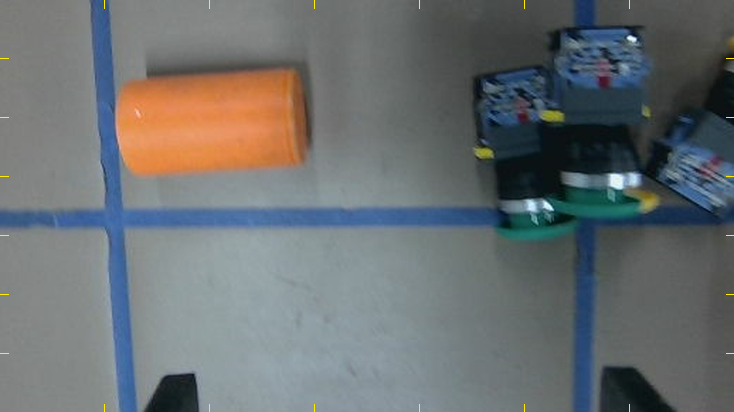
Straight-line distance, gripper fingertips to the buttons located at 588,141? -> 15.6 cm
